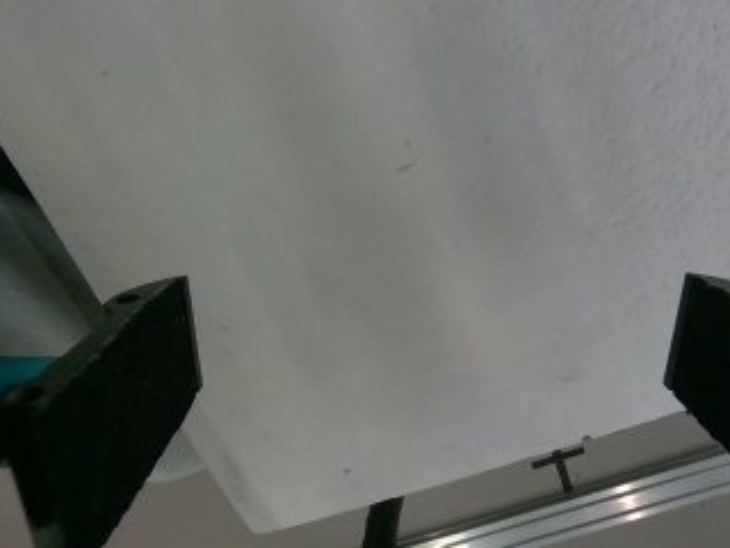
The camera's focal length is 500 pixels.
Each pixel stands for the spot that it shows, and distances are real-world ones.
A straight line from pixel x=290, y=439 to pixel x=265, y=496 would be 0.026 meters long.
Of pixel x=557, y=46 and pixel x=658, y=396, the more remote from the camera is pixel x=658, y=396.
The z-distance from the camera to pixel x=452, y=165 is 0.131 meters.
